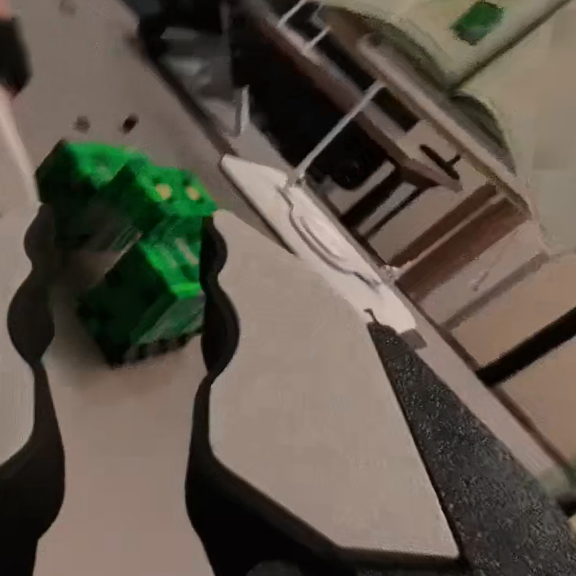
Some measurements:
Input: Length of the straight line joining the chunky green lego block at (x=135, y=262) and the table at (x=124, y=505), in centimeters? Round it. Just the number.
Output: 10
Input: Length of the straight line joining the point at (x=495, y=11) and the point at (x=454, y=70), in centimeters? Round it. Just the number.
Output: 5
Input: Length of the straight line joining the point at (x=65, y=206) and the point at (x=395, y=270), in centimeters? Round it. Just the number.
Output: 42
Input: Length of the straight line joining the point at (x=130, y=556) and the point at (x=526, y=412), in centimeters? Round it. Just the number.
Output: 397
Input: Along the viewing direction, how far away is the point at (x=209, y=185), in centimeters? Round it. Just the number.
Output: 51
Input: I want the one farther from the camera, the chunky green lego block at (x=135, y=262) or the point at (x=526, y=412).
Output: point at (x=526, y=412)
